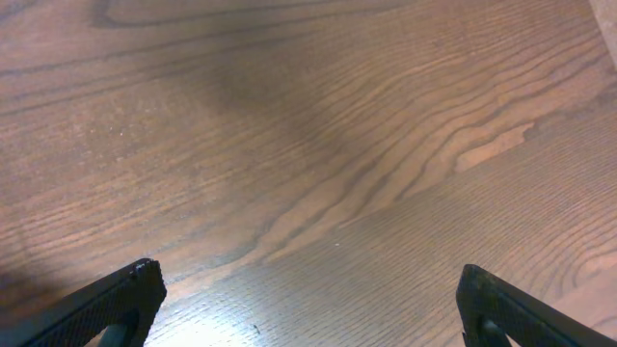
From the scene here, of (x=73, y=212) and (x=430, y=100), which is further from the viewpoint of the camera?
(x=430, y=100)

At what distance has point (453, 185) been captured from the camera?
339 millimetres

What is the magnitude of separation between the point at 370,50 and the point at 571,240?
1.080ft

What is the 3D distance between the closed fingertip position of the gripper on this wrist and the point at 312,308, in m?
0.221

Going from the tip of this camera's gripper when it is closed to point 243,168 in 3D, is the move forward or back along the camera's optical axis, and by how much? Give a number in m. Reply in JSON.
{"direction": "forward", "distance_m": 0.195}

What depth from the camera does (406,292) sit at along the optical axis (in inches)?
12.48

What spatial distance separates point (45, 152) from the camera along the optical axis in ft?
0.835

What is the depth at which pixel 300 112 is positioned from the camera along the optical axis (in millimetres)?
306

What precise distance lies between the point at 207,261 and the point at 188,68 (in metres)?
0.176

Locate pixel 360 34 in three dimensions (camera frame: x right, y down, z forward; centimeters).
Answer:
(5.7, -14.5, 32.8)

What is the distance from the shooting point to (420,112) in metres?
0.337

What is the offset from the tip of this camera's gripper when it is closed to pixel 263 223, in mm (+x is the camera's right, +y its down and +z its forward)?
(-39, 12, 195)

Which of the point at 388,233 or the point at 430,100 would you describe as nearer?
the point at 388,233

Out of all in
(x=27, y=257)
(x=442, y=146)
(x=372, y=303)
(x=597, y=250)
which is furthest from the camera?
(x=597, y=250)

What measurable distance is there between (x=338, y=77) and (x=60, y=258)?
29.4cm

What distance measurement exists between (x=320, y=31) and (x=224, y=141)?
0.149m

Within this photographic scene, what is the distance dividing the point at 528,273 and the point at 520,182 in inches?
4.08

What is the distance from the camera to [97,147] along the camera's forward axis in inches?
10.38

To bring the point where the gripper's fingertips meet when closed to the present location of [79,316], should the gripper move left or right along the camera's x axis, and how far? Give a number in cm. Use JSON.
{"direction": "left", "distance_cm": 4.7}

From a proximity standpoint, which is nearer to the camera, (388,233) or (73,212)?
(73,212)

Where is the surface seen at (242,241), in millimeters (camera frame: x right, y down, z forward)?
(-57, 63, 285)

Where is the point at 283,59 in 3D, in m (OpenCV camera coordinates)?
(-0.021, -0.111, 0.307)

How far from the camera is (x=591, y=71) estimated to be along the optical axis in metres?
0.398

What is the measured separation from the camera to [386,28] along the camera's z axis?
33.5 centimetres

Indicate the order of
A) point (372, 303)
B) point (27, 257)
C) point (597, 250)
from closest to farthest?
point (27, 257)
point (372, 303)
point (597, 250)

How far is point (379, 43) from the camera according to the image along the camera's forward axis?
332 mm

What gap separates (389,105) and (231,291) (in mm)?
240
